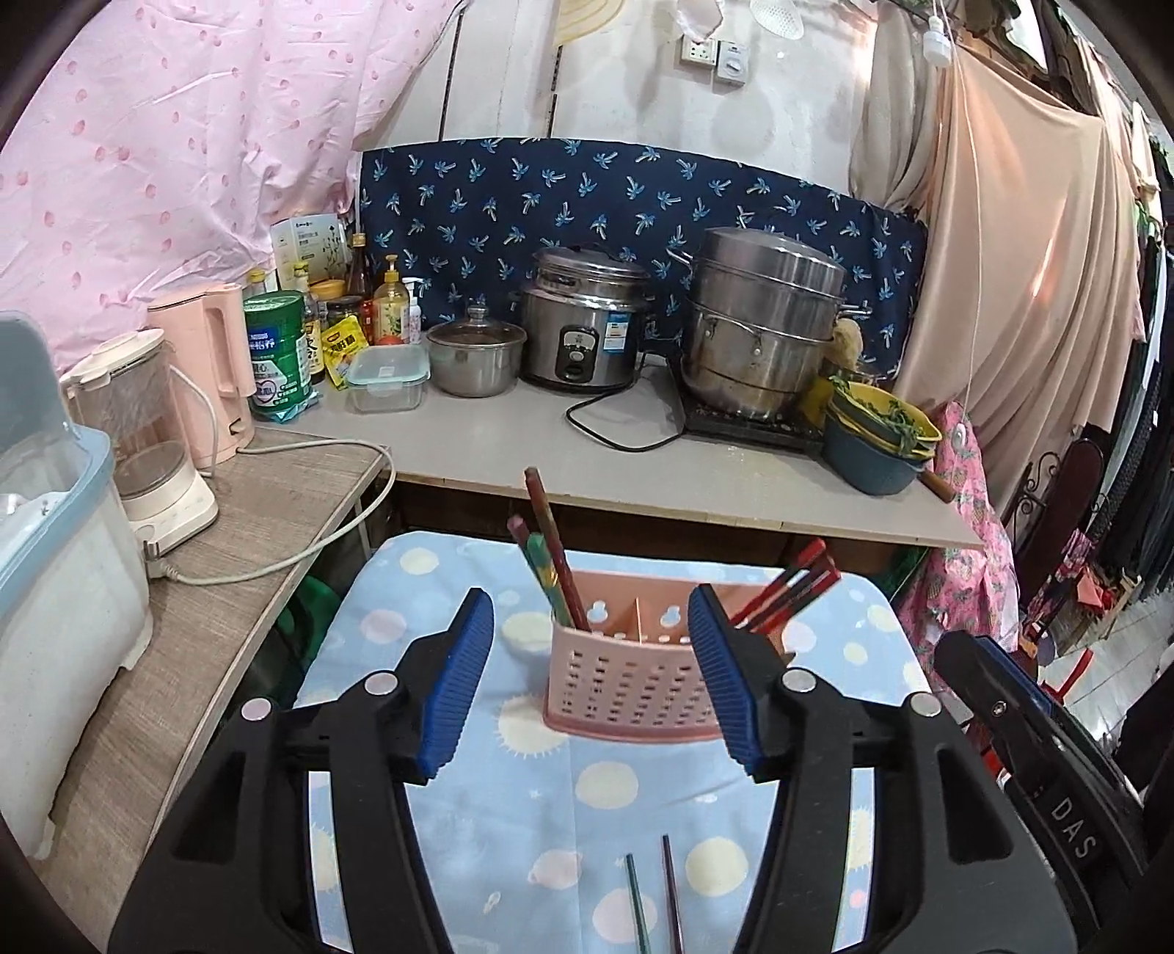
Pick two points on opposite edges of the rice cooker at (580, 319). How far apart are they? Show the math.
Actual span ≈ 23.3 cm
Edge pixels: (521, 313), (642, 326)
Apparent span = √((642 - 521)² + (326 - 313)²) = 122 px
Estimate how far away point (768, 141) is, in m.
0.856
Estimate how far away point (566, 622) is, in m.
0.278
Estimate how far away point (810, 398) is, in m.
0.853
